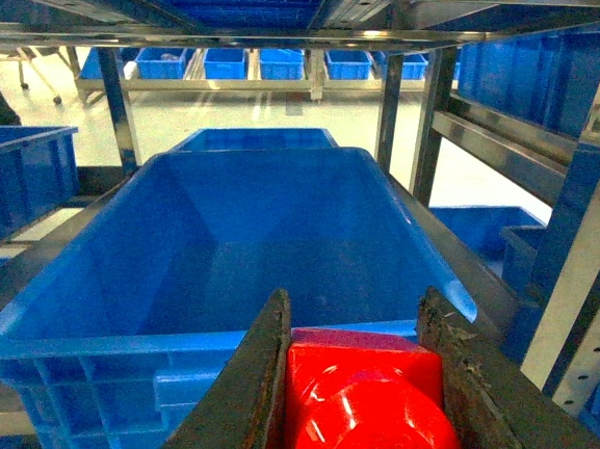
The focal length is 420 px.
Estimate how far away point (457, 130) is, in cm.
92.0
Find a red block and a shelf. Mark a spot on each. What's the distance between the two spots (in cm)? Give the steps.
Red block: at (362, 392), depth ≈ 6.9 cm
Shelf: at (438, 126), depth ≈ 100.7 cm
Offset in the image plane ≈ 36.8 cm
Depth offset = 100.7 - 6.9 = 93.8 cm
Straight-line distance = sqrt(offset in the image plane^2 + depth offset^2) = sqrt(36.8^2 + 93.8^2) = 100.8 cm
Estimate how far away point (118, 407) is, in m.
0.286
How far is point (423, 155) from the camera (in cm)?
105.2
